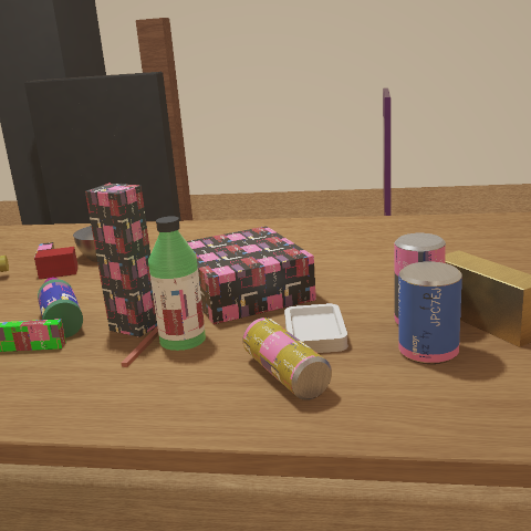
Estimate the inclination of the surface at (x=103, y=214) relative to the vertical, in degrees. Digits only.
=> 0
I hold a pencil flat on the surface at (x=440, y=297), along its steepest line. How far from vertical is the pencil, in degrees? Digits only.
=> 0
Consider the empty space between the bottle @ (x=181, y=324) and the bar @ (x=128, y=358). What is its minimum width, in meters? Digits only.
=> 0.009
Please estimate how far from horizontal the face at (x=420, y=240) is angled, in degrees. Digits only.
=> 0
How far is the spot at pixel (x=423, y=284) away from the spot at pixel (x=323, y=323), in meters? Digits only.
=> 0.189
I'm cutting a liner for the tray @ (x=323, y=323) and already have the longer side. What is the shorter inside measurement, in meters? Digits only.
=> 0.063
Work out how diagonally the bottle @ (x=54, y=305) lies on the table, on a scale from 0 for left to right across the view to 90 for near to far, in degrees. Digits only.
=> 67
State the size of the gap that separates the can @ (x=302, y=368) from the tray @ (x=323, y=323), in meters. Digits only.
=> 0.008
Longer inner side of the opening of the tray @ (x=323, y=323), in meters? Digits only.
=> 0.096
